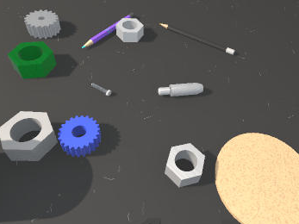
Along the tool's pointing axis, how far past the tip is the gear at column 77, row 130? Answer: about 13.5 cm
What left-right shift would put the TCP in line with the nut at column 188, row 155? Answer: left by 0.3 cm
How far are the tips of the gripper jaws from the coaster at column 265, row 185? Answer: about 15.9 cm
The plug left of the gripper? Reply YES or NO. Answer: YES
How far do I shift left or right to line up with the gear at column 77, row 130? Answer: left by 11.0 cm
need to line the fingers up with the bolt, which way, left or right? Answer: left
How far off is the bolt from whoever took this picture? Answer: about 29.0 cm
